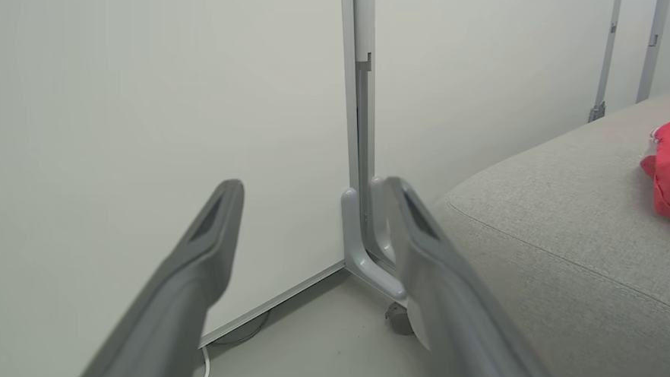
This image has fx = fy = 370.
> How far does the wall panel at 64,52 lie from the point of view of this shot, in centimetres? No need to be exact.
approximately 40 centimetres
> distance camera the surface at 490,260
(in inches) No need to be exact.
approximately 17 inches
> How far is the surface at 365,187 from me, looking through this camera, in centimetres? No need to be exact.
approximately 80 centimetres
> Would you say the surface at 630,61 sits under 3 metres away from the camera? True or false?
true
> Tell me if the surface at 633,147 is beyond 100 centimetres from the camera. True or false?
false
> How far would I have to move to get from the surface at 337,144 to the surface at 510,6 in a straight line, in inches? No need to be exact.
approximately 24 inches
